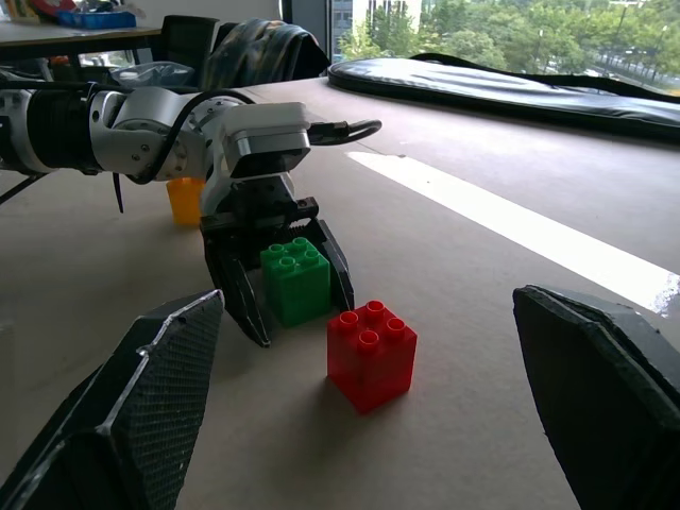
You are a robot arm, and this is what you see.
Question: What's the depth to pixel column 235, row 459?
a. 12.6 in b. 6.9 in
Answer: b. 6.9 in

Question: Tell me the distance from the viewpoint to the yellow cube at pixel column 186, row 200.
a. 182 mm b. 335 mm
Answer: b. 335 mm

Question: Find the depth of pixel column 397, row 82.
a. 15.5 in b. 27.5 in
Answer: b. 27.5 in

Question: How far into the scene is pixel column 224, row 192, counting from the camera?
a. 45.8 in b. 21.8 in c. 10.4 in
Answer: c. 10.4 in

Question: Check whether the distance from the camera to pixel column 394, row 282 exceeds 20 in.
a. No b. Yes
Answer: a. No

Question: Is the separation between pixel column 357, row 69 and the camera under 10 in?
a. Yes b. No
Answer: b. No

